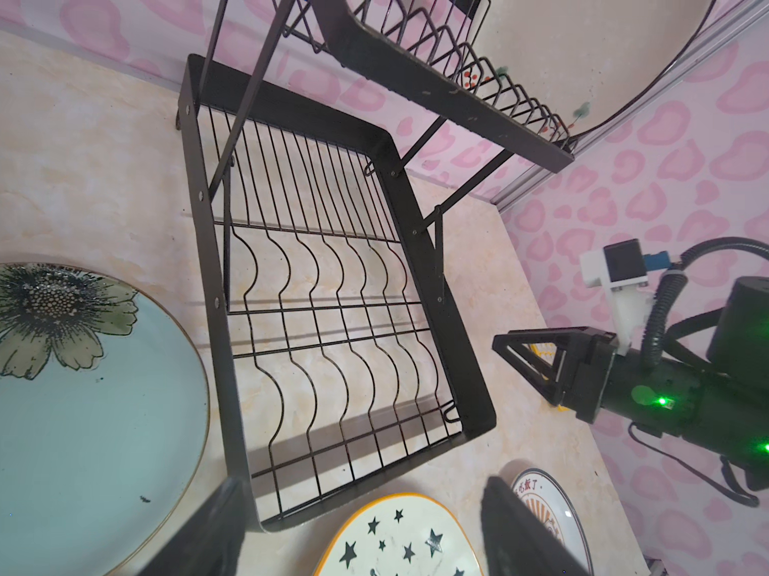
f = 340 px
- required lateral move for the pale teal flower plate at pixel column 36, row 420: Left
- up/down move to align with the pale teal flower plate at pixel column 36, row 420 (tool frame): 7.6cm down
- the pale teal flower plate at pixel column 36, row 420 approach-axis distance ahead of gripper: 10.7cm
